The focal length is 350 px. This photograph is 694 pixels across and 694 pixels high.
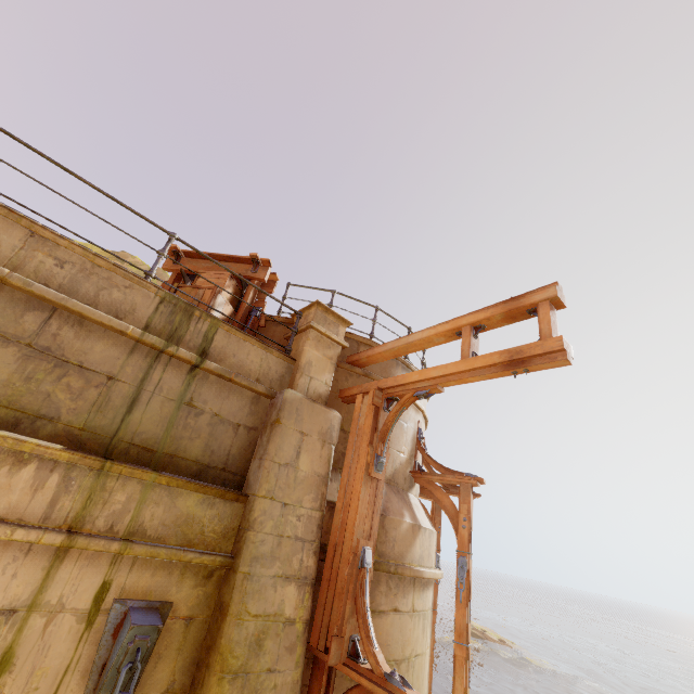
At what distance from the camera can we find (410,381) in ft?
16.5

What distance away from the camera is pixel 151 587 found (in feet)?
11.6

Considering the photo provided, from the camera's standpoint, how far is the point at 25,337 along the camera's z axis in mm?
3529

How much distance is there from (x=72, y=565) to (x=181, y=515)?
0.98 metres

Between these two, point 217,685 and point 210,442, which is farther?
point 210,442

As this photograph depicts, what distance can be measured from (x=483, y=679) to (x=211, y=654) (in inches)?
1064

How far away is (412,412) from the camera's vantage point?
725cm

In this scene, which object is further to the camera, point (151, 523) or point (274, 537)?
point (274, 537)

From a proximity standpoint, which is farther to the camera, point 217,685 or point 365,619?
point 365,619

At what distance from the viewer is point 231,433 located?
4.68m

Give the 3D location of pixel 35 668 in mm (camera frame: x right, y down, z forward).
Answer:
(-2609, 2691, 2904)

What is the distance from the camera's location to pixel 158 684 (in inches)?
134

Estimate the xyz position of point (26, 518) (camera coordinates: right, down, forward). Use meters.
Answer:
(-2.85, 1.53, 3.08)

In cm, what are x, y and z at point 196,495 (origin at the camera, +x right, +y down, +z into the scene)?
(-175, 172, 404)

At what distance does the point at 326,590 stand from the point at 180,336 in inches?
148

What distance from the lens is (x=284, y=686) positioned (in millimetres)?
3699

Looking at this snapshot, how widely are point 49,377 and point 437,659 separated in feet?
95.7

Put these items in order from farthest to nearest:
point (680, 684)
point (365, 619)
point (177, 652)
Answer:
point (680, 684) → point (365, 619) → point (177, 652)

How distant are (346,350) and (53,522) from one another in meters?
4.64

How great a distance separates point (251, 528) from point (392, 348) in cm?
325

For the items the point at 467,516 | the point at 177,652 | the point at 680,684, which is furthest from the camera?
the point at 680,684

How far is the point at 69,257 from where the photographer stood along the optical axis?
3.95 m

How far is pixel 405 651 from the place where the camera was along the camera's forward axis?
16.6ft
